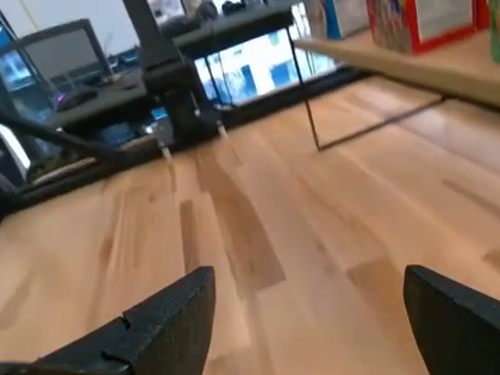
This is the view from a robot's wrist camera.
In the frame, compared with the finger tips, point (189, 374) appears lower.
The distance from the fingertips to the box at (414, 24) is 20.1 centimetres.
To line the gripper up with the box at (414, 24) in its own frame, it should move 7.4 centimetres to the right and 8.3 centimetres up.
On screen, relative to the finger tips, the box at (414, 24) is higher.
